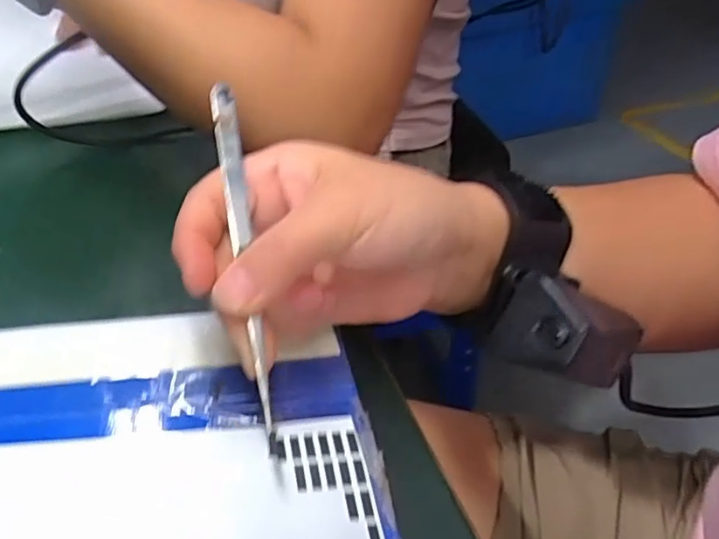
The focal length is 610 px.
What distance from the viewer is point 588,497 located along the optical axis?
352 millimetres

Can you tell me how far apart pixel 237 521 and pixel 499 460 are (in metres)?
0.189

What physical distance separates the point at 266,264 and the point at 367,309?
0.180 feet

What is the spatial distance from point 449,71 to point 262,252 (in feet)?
1.370

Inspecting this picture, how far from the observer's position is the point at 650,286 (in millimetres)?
293

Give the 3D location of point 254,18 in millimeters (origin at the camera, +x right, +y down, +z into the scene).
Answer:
(-50, -118, 279)

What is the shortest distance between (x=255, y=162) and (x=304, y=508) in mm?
125

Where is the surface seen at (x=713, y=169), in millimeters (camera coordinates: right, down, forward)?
(165, -49, 327)

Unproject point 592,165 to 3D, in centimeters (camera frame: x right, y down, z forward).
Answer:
(73.8, -34.4, 216.4)

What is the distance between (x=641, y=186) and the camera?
0.341 meters

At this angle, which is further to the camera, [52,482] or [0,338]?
[0,338]

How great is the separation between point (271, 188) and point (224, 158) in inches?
0.90

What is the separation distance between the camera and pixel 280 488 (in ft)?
0.671

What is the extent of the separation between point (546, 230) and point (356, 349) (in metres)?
0.091

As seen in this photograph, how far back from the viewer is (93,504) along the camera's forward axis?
0.628 feet

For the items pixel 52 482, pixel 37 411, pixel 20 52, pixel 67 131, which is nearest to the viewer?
pixel 52 482

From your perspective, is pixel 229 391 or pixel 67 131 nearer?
pixel 229 391

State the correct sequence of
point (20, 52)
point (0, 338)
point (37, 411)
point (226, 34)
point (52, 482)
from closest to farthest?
point (52, 482)
point (37, 411)
point (0, 338)
point (226, 34)
point (20, 52)

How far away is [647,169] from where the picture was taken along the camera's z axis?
2.375 m

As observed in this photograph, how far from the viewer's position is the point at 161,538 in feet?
0.618

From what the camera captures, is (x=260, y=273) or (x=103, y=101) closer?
(x=260, y=273)

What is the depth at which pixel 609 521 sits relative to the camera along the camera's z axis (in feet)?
1.129

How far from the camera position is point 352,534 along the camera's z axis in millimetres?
199
